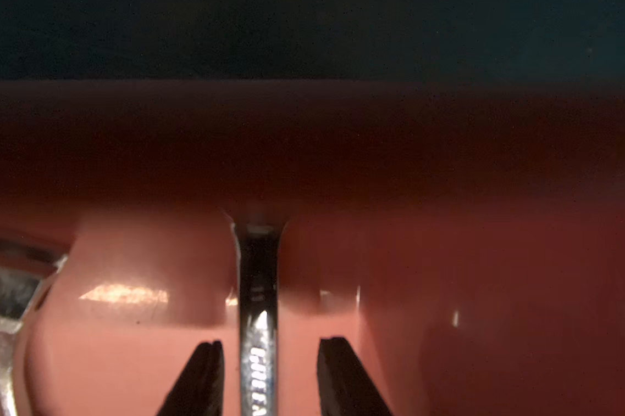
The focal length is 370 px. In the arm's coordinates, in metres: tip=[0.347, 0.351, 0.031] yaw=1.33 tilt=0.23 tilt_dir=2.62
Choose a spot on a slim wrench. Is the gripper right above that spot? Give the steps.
Slim wrench: at (257, 385)
Spot straight below the gripper: (276, 355)
Gap right in the picture ≈ -0.005 m
Gap up in the picture ≈ -0.009 m
Picture right, in the arm's axes = (cos(yaw), sin(yaw)) = (cos(1.33), sin(1.33)) = (0.238, 0.971)
Picture up, in the arm's axes = (-sin(yaw), cos(yaw)) = (-0.971, 0.238)
Move = gap right * picture right + gap up * picture up = -0.005 * (0.238, 0.971) + (-0.009) * (-0.971, 0.238) = (0.008, -0.007) m
Goal = tip + move = (0.347, 0.351) + (0.008, -0.007) = (0.355, 0.344) m
Distance to move = sqrt(0.008^2 + (-0.007)^2) = 0.011 m
Lined up (within 0.02 m)? 0.011 < 0.02, so yes
